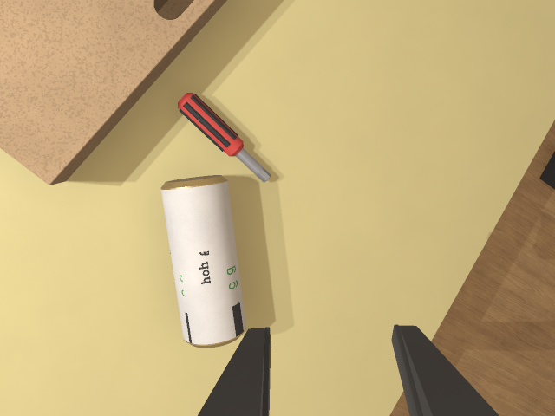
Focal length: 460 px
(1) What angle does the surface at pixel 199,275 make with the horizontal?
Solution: 16°
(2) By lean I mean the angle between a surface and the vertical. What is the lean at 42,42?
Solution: 90°
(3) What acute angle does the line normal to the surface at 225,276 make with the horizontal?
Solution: 61°
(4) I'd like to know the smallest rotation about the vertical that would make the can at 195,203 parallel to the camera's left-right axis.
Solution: 83°
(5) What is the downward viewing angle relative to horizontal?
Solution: 75°
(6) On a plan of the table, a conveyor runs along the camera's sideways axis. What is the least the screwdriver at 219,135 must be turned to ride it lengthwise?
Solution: 43°
